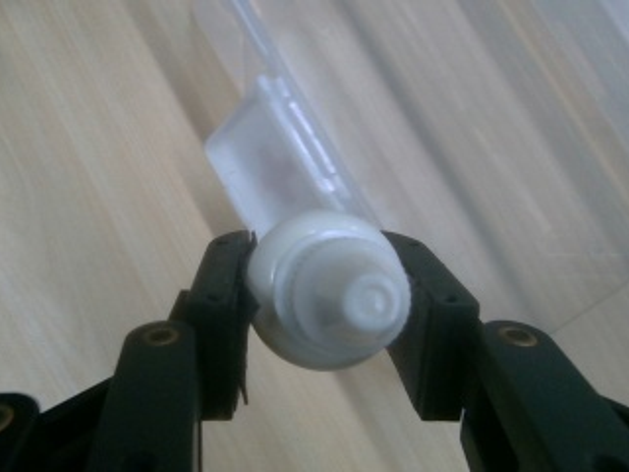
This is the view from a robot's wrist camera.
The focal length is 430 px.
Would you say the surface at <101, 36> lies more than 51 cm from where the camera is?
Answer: no
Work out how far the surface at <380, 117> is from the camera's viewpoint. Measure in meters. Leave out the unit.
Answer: 0.272
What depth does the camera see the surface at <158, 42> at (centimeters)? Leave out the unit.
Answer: 25.5
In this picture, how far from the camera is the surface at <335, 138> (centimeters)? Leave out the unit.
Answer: 26.6
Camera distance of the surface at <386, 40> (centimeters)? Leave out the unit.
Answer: 27.8
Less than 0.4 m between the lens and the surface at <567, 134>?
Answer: yes
